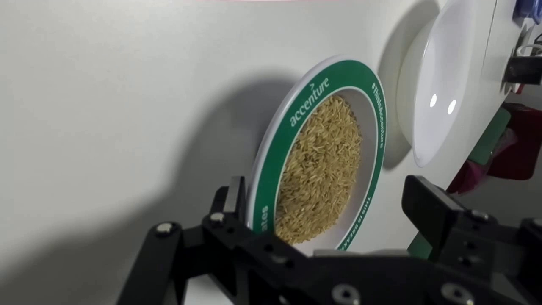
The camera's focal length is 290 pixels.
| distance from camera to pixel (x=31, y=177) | 119 mm |
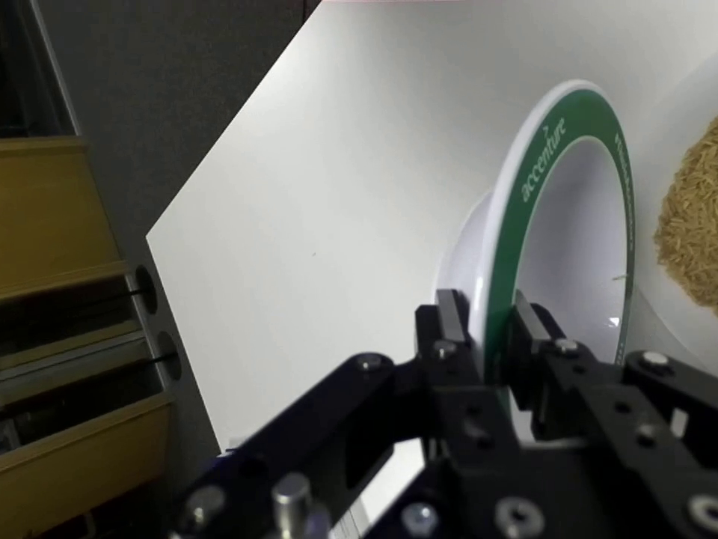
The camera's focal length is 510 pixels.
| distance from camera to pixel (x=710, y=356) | 316 mm |
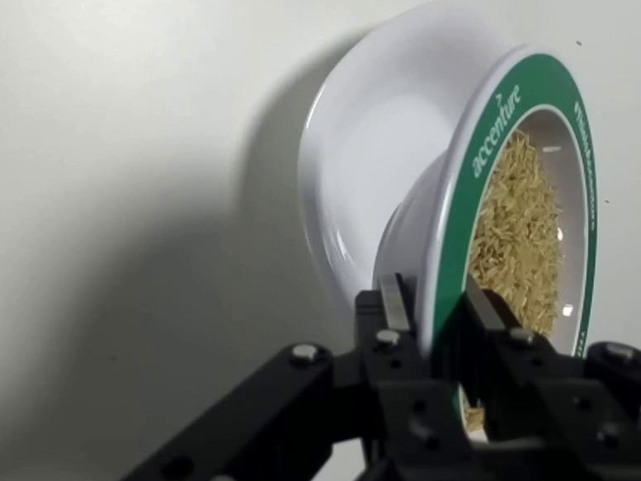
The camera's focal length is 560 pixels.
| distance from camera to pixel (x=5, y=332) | 235 mm |
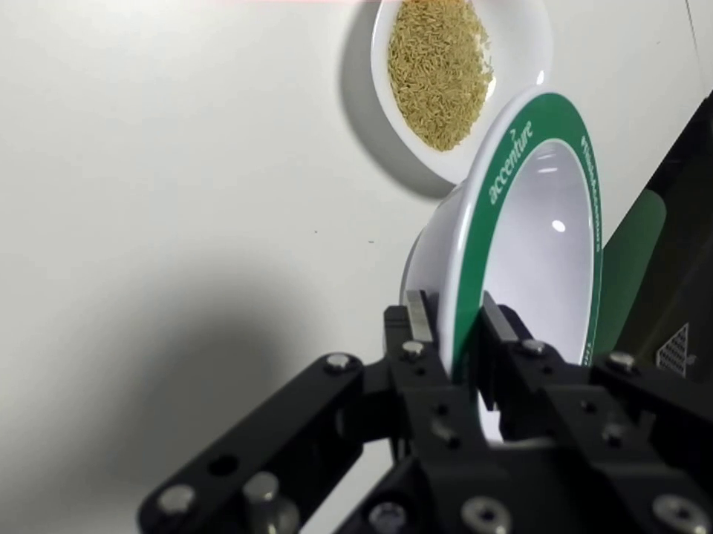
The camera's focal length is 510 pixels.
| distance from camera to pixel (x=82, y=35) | 312 mm |
